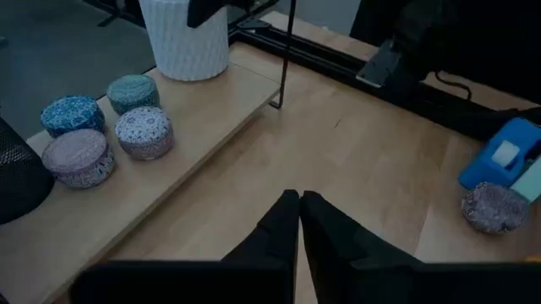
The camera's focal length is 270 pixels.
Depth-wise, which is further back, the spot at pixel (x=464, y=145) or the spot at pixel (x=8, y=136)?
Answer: The spot at pixel (x=464, y=145).
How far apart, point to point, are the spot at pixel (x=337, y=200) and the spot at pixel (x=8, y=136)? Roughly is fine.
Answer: 36 cm.
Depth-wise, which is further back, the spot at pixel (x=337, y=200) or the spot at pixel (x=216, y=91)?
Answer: The spot at pixel (x=216, y=91).
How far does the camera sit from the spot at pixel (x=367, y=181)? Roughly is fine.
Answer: 39 cm.
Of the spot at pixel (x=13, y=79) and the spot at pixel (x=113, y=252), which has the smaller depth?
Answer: The spot at pixel (x=113, y=252).
